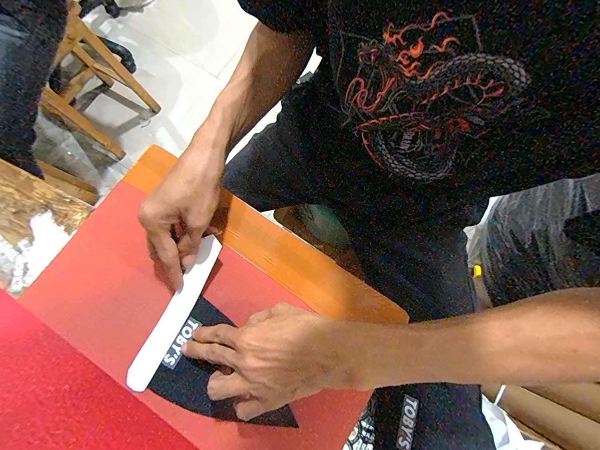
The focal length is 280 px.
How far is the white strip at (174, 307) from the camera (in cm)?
30.7
